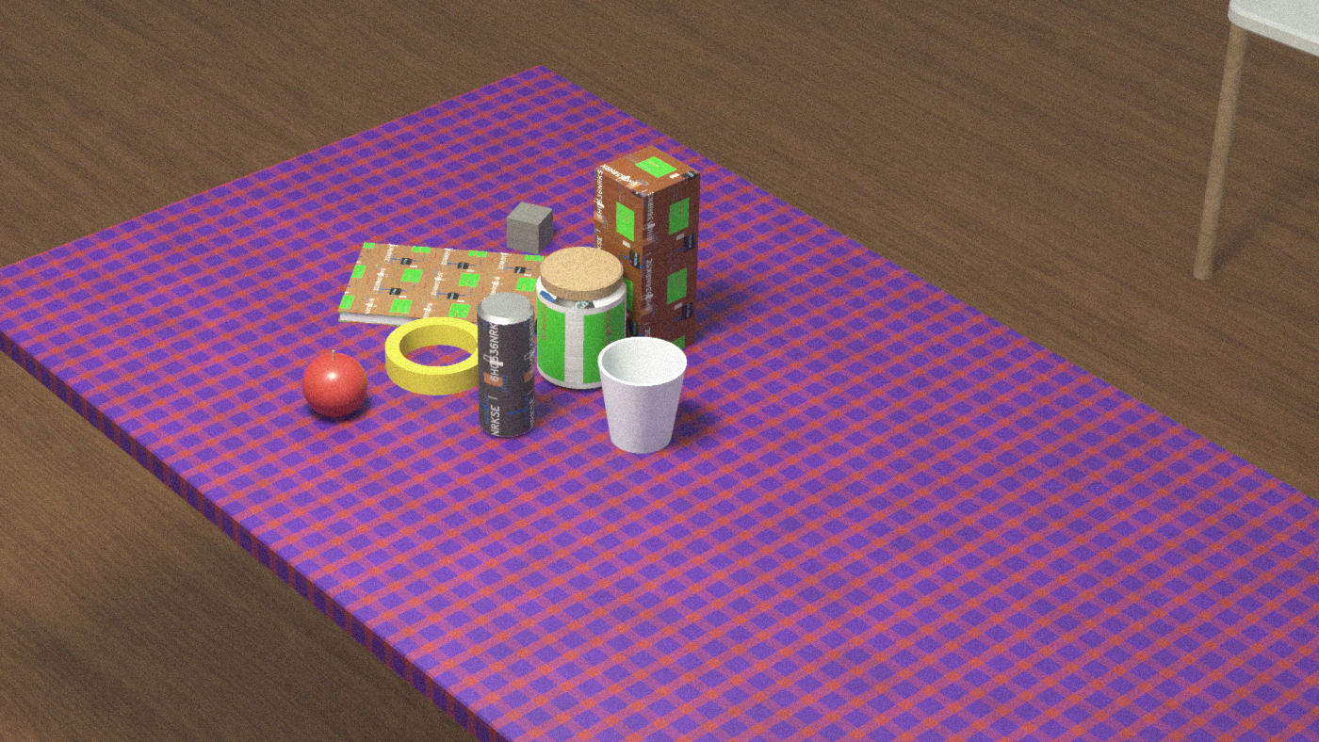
Distance (the box seen at (652, 240), the cube seen at (529, 228)): 0.27 meters
estimated depth of the cube seen at (529, 228): 2.86 meters
the spot at pixel (749, 686) camera depth: 2.30 meters
depth to the cup seen at (642, 392): 2.53 meters
